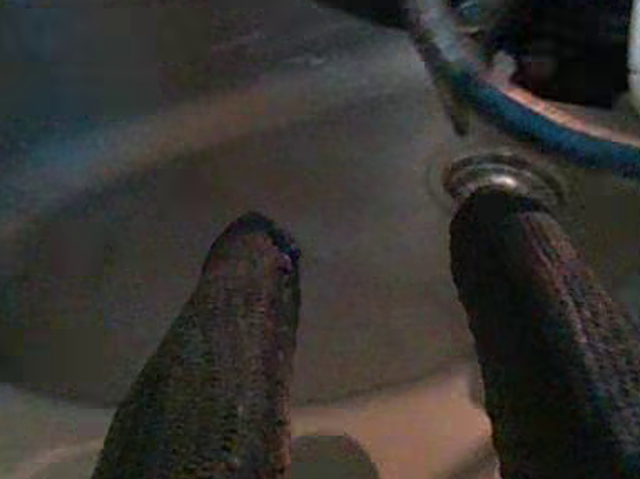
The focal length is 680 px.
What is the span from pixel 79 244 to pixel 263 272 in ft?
1.034

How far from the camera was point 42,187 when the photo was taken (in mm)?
383

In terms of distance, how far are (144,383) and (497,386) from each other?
39 millimetres

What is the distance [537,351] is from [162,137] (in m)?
0.393

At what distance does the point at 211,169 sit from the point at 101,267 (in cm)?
10.0

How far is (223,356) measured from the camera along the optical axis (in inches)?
2.70

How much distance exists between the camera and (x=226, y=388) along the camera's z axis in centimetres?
6.6

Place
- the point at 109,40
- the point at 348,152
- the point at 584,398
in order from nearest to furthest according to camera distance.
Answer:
the point at 584,398
the point at 109,40
the point at 348,152

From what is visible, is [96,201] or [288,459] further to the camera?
[96,201]

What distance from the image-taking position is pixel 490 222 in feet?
0.294

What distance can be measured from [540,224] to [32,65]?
0.349 meters

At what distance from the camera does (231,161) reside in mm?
436

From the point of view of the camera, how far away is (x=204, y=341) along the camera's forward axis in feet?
0.230

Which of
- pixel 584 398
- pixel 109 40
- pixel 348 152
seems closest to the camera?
pixel 584 398

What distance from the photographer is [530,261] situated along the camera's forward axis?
0.079m

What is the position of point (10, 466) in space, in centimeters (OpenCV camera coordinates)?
(-4.8, 3.5, 10.7)

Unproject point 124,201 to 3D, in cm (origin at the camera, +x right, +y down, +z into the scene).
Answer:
(-11.6, -2.3, 40.0)

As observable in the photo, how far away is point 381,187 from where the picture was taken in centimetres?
44.5

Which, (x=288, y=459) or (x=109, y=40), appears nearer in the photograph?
(x=288, y=459)

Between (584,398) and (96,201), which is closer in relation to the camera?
(584,398)

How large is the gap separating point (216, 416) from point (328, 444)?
0.159ft

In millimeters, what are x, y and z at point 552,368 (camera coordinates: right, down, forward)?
(23, 13, 68)

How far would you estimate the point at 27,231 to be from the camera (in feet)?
1.208
